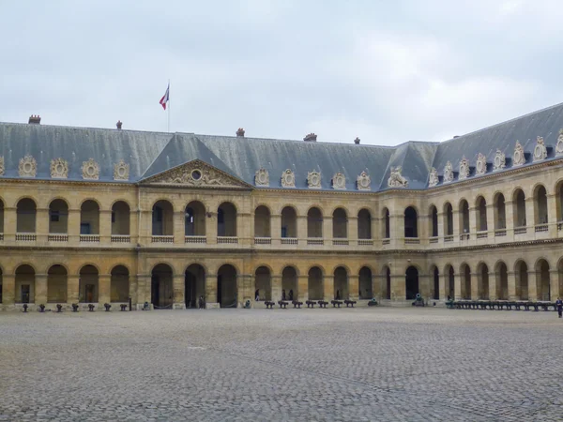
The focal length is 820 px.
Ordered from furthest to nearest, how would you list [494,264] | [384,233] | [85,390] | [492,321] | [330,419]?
[384,233] → [494,264] → [492,321] → [85,390] → [330,419]

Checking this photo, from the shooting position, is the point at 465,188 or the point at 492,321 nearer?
the point at 492,321

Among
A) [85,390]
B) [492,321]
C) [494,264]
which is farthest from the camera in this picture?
[494,264]

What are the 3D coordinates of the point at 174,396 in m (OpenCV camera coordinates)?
(-1.93, 3.33, 14.80)

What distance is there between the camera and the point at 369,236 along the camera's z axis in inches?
2753

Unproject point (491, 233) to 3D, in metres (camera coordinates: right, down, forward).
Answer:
(15.04, 1.65, 58.97)

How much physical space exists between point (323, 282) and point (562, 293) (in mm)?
21001

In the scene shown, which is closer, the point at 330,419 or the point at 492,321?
the point at 330,419

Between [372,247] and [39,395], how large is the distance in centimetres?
5517

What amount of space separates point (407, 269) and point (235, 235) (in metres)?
15.1

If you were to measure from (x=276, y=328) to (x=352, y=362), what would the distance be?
44.8 ft

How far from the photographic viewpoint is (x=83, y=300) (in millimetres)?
63562

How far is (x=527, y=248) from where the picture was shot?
181 ft

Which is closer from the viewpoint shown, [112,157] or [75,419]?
[75,419]

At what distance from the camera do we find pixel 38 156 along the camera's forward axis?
207 feet

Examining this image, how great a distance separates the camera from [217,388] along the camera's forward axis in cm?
1575

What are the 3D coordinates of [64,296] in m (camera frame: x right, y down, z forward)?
(-16.59, 6.56, 62.78)

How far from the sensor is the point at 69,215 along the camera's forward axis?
204 feet

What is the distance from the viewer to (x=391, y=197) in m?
67.1

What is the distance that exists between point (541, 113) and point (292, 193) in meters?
20.4

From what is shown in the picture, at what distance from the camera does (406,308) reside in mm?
59781

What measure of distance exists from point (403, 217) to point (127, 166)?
2255 centimetres

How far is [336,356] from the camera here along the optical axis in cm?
2147
